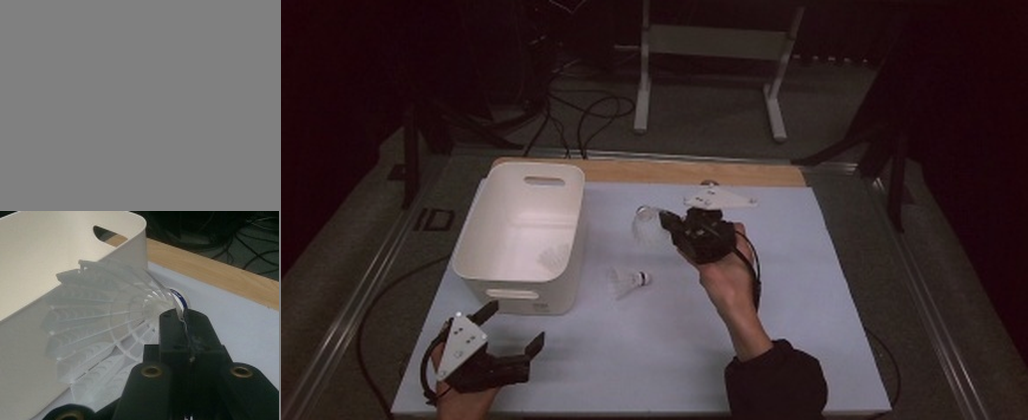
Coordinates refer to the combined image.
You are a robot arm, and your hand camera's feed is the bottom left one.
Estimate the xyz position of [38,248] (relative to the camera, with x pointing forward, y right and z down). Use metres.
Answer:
(0.396, -0.151, -0.101)

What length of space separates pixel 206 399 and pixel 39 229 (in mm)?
380

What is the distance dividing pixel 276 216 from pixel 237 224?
36.4cm

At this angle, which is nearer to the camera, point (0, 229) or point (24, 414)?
point (24, 414)

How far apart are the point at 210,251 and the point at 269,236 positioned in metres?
0.435

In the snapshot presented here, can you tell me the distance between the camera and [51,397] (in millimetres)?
295

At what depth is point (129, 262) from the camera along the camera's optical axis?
0.940 feet

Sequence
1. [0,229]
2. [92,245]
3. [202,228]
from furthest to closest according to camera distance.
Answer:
[202,228] > [92,245] > [0,229]

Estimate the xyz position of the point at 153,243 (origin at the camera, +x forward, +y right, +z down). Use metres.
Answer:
(0.587, 0.032, -0.165)

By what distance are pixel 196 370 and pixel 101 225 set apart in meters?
0.341

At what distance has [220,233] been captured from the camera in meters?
1.596

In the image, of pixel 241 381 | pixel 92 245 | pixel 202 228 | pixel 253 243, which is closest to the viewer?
pixel 241 381

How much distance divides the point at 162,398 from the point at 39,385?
24.2 centimetres

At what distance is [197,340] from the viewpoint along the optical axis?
8.7 cm

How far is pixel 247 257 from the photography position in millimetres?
1542

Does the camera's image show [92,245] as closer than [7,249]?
No

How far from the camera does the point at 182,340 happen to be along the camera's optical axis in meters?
0.087

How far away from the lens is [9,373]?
0.236m

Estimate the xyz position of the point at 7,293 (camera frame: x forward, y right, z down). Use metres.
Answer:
(0.388, -0.192, -0.033)

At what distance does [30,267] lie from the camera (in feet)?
1.305

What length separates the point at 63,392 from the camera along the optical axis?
31.2cm

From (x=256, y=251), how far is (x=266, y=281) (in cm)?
127.8

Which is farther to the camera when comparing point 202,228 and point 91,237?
point 202,228
